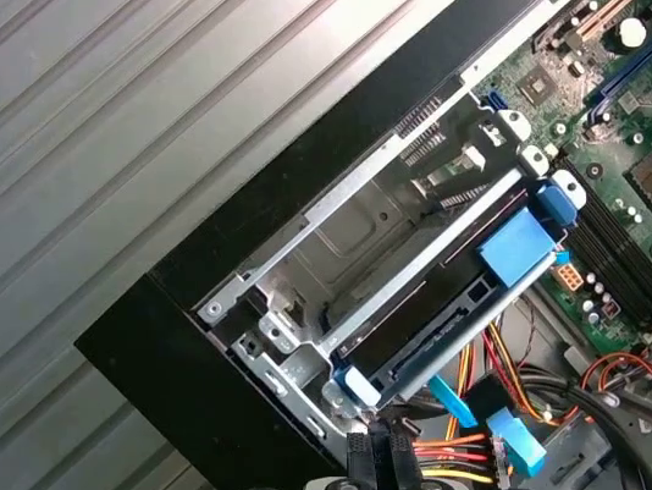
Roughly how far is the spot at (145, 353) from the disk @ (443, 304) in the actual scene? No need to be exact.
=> 4 inches.
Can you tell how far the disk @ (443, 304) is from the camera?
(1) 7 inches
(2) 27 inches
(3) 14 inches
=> 1
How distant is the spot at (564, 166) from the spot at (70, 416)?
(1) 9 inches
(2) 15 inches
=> 2
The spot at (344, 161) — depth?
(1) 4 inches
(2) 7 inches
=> 2
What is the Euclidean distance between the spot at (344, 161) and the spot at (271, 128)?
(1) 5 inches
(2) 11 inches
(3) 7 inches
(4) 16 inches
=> 3
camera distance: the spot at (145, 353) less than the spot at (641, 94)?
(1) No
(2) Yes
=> 2
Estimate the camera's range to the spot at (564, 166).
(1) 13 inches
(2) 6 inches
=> 1
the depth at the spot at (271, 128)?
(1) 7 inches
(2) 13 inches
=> 2
